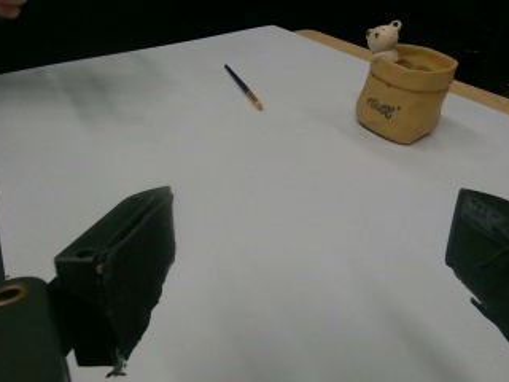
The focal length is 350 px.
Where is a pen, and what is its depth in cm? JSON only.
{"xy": [236, 77], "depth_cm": 47.5}
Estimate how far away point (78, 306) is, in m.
0.07
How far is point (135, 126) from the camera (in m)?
0.38
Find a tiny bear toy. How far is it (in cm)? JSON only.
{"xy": [380, 35], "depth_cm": 31.8}
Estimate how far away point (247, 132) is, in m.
0.37
